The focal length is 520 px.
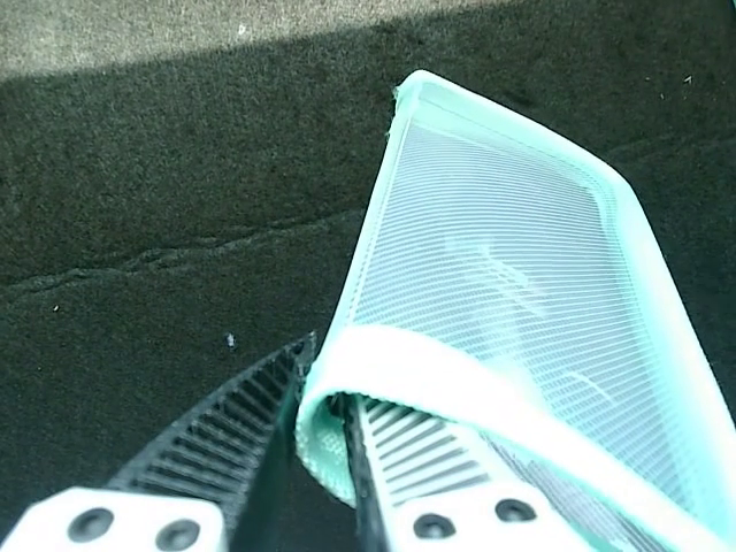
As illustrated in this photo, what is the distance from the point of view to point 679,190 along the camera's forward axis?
253 millimetres

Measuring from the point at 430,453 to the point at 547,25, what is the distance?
21.7 centimetres

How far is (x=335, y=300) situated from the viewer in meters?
0.261

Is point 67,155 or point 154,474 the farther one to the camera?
point 67,155

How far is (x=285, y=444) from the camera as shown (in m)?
0.107

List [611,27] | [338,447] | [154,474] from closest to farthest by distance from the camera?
1. [154,474]
2. [338,447]
3. [611,27]

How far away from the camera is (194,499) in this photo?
0.266 feet

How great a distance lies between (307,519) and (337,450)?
0.198 metres

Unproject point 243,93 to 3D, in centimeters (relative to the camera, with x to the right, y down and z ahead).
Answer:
(-5.3, -8.1, 24.3)

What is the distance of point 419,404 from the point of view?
0.097 meters

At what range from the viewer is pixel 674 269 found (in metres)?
0.260

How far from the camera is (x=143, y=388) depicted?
0.271m

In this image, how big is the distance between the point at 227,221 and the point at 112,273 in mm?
63

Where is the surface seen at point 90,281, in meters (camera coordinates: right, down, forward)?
(-0.133, 0.007, 0.261)

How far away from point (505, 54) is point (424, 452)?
205 millimetres

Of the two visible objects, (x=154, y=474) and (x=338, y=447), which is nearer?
(x=154, y=474)

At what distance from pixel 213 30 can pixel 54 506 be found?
0.217m

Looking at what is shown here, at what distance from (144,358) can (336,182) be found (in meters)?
0.133

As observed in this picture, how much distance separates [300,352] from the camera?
0.125 m

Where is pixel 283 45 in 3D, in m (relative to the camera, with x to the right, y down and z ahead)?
(-0.034, -0.101, 0.239)

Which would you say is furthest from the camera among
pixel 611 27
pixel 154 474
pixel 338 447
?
pixel 611 27

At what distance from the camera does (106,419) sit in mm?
274

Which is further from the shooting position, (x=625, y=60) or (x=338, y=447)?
(x=625, y=60)
